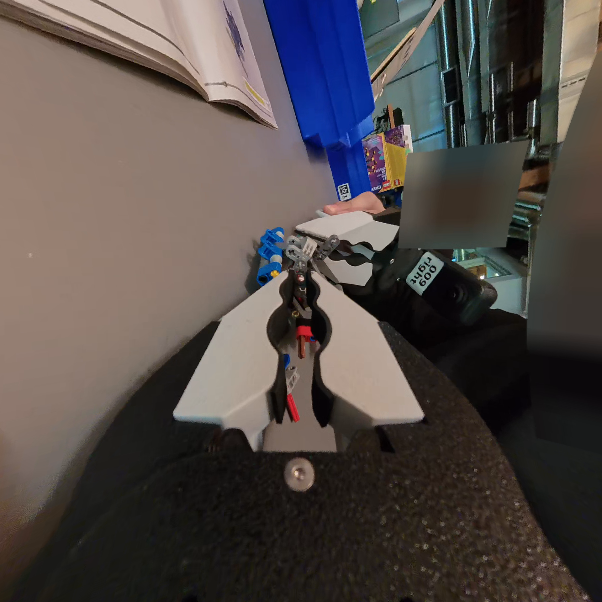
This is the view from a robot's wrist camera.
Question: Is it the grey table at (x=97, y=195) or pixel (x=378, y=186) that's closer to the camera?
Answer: the grey table at (x=97, y=195)

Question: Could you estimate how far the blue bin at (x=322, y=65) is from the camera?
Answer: 31.8 cm

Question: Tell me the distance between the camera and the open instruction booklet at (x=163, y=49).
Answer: 10.6 cm

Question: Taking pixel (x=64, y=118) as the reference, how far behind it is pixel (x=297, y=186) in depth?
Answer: 22.0 cm

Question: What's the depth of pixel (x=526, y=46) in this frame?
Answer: 359.9 cm

